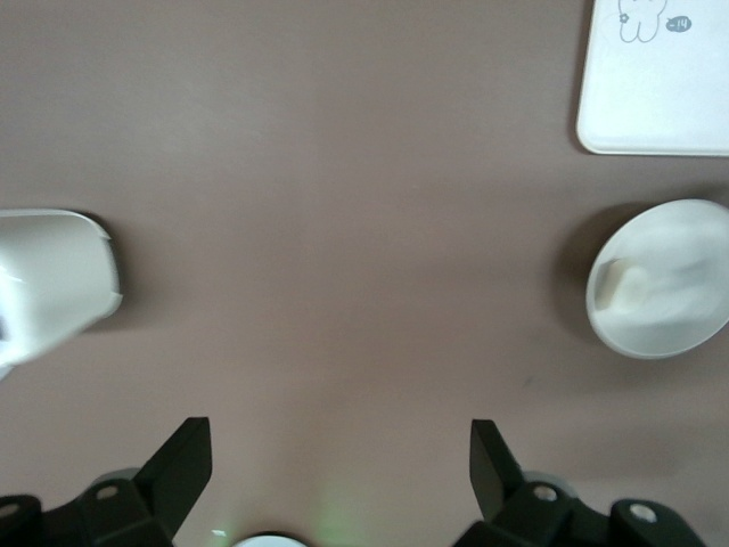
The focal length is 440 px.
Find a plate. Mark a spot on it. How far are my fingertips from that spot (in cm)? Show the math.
Where the fingertips would meet: at (340, 445), depth ≈ 16.4 cm
Plate: at (672, 309), depth ≈ 57.9 cm
Ahead = object depth − fingertip depth = 57.9 − 16.4 = 41.5 cm
Right of the fingertips ≈ 41.4 cm
Down from the fingertips ≈ -2.1 cm
Total distance = √(ahead² + right² + down²) = √(41.5² + 41.4² + (-2.1)²) = 58.7 cm
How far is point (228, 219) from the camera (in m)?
0.540
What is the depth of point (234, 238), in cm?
54.6
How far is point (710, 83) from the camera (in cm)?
50.2
